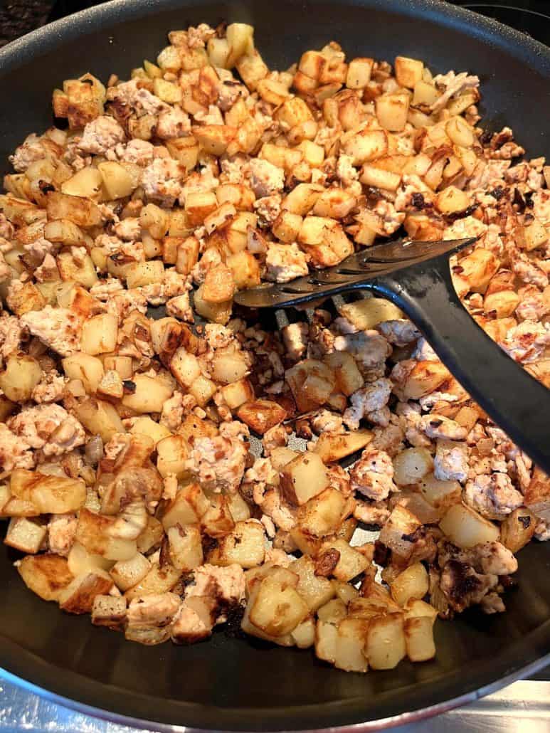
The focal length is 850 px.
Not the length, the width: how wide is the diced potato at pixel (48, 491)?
Roughly 1.4 centimetres

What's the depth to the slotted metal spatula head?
Roughly 32.2 centimetres

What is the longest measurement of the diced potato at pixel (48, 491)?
Roughly 2.8 centimetres

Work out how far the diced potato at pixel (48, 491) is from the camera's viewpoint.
Roughly 30.2 centimetres

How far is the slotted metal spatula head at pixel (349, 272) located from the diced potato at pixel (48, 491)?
Roughly 13.7 centimetres

